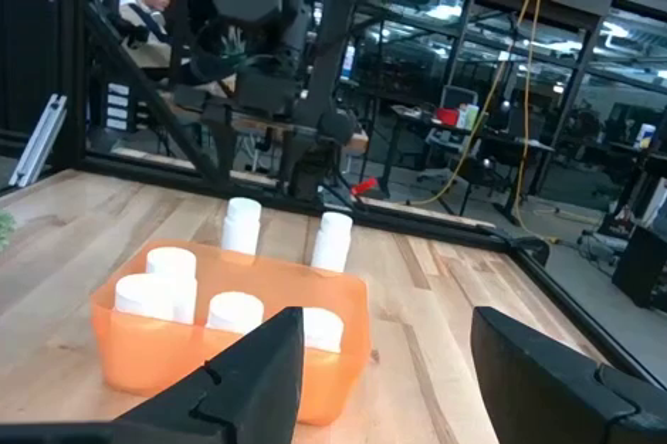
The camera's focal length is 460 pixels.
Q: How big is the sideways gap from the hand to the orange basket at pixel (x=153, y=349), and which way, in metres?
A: For the orange basket: 0.138 metres left.
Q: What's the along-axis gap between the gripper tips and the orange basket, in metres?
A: Estimated 0.158 metres.
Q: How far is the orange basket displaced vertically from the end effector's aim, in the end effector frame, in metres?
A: About 0.104 metres down.
